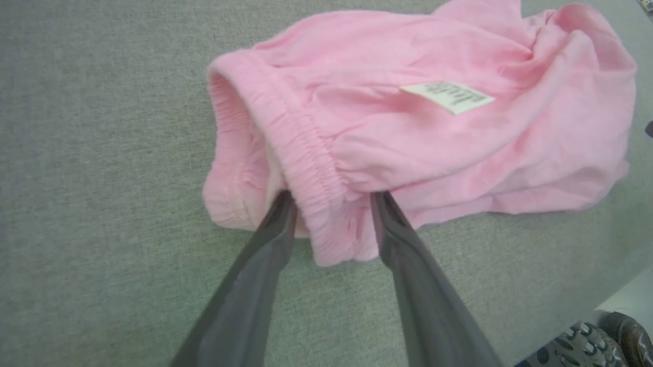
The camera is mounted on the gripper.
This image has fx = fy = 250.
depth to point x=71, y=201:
0.111m.
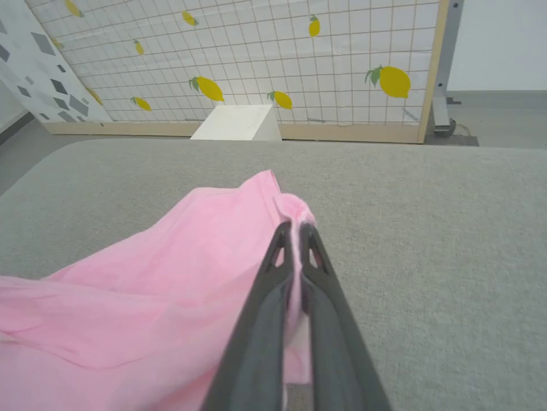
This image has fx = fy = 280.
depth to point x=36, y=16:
0.965m.
